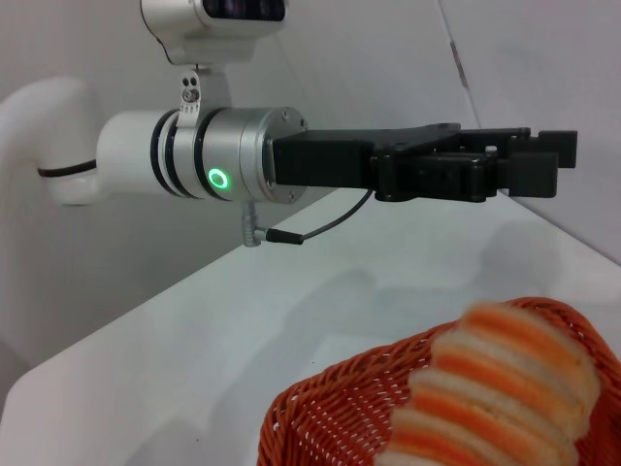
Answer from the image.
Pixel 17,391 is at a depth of twenty-seven inches.
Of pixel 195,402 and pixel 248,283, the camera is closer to pixel 195,402.
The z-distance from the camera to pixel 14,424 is twenty-five inches.
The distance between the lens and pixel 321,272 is twenty-four inches.
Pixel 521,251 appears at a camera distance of twenty inches.
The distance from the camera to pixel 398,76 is twenty-three inches.
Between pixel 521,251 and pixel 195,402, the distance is thirteen inches.
